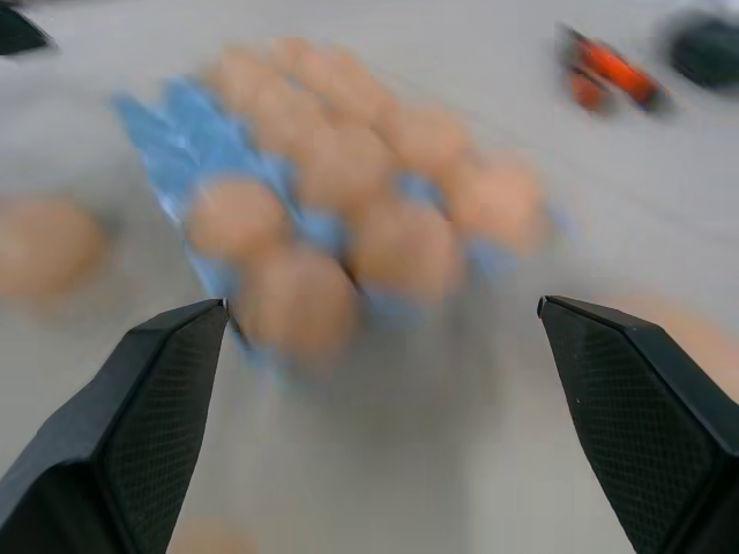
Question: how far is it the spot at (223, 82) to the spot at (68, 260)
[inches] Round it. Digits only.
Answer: 6

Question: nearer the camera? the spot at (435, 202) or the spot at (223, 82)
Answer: spot at (435, 202)

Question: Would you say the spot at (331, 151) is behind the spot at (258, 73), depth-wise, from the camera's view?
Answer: No

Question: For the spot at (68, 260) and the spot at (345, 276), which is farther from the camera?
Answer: spot at (68, 260)

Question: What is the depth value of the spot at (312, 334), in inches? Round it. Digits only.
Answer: 6

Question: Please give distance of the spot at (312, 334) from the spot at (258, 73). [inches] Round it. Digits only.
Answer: 7

